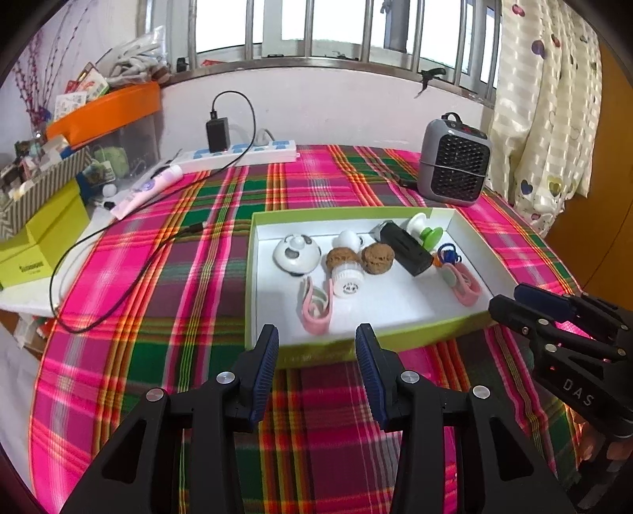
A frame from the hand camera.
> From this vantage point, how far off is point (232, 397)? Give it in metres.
0.071 m
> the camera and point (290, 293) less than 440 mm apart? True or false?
true
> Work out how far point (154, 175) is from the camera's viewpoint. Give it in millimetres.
405 mm
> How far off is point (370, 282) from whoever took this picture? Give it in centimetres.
21.9 cm
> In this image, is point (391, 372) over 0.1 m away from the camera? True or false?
false
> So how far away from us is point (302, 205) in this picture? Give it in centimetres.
30.9 cm
